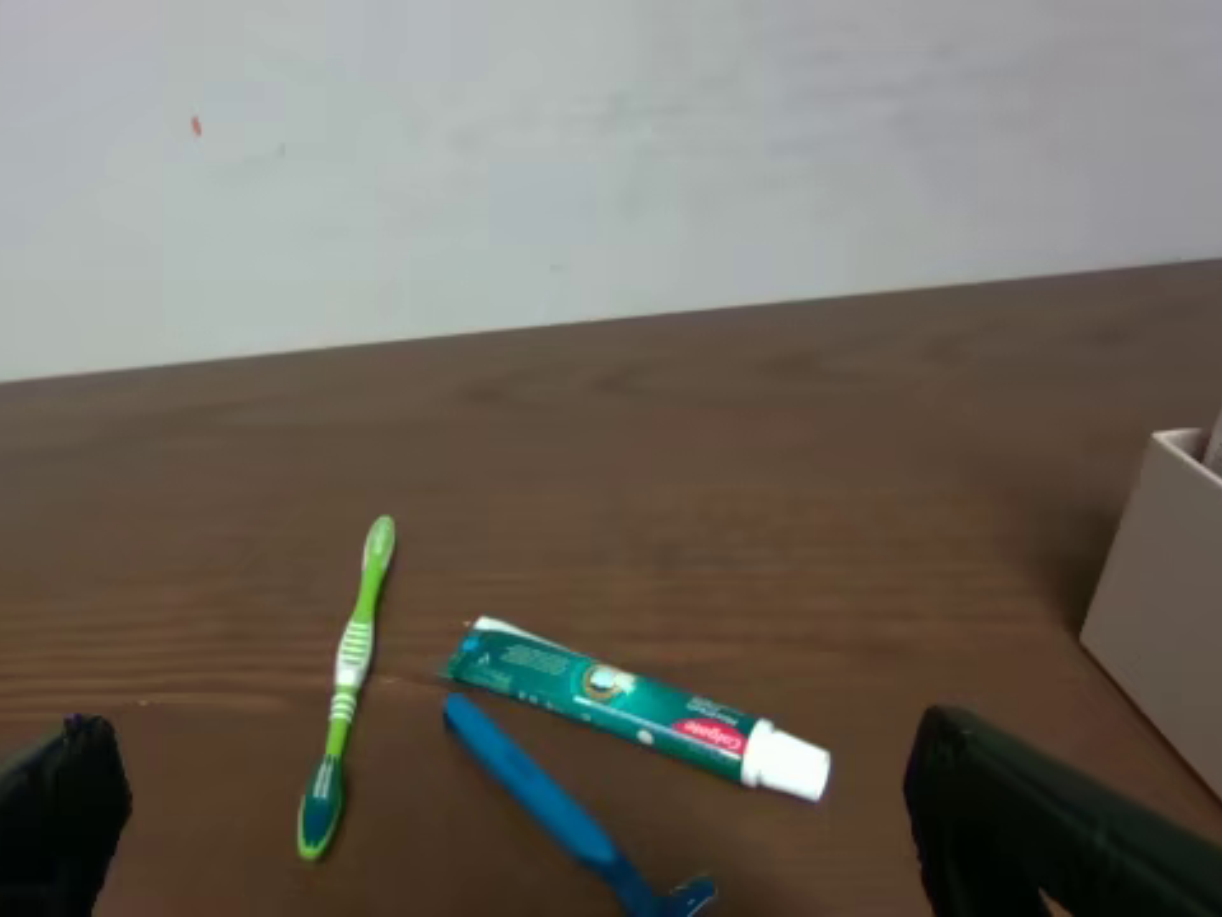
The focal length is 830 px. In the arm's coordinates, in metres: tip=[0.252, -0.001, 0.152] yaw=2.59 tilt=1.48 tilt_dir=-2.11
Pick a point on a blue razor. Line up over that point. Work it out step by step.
Blue razor: pixel (515, 767)
Spot straight below the gripper: below the picture
Error right in the picture: about -0.007 m
Error up in the picture: about 0.116 m
Picture right, in the arm's axes = (cos(yaw), sin(yaw)) = (cos(2.59), sin(2.59)) = (-0.852, 0.524)
Picture up, in the arm's axes = (-sin(yaw), cos(yaw)) = (-0.524, -0.852)
Move = error right * picture right + error up * picture up = -0.007 * (-0.852, 0.524) + 0.116 * (-0.524, -0.852) = (-0.055, -0.103) m
New position = tip + move = (0.252, -0.001) + (-0.055, -0.103) = (0.197, -0.104) m
Distance to move = sqrt((-0.055)^2 + (-0.103)^2) = 0.117 m
Already lined up (within 0.02 m)? 0.117 >= 0.02, so no
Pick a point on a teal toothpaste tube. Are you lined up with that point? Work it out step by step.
Teal toothpaste tube: pixel (507, 661)
Spot straight below the gripper: below the picture
Error right in the picture: about -0.009 m
Error up in the picture: about 0.166 m
Picture right, in the arm's axes = (cos(yaw), sin(yaw)) = (cos(2.59), sin(2.59)) = (-0.852, 0.524)
Picture up, in the arm's axes = (-sin(yaw), cos(yaw)) = (-0.524, -0.852)
Move = error right * picture right + error up * picture up = -0.009 * (-0.852, 0.524) + 0.166 * (-0.524, -0.852) = (-0.079, -0.146) m
New position = tip + move = (0.252, -0.001) + (-0.079, -0.146) = (0.173, -0.147) m
Distance to move = sqrt((-0.079)^2 + (-0.146)^2) = 0.166 m
Lined up (within 0.02 m)? 0.166 >= 0.02, so no
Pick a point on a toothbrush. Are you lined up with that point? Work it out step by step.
Toothbrush: pixel (322, 798)
Spot straight below the gripper: below the picture
Error right in the picture: about -0.071 m
Error up in the picture: about 0.112 m
Picture right, in the arm's axes = (cos(yaw), sin(yaw)) = (cos(2.59), sin(2.59)) = (-0.852, 0.524)
Picture up, in the arm's axes = (-sin(yaw), cos(yaw)) = (-0.524, -0.852)
Move = error right * picture right + error up * picture up = -0.071 * (-0.852, 0.524) + 0.112 * (-0.524, -0.852) = (0.002, -0.133) m
New position = tip + move = (0.252, -0.001) + (0.002, -0.133) = (0.254, -0.134) m
Distance to move = sqrt(0.002^2 + (-0.133)^2) = 0.133 m
Lined up (within 0.02 m)? 0.133 >= 0.02, so no
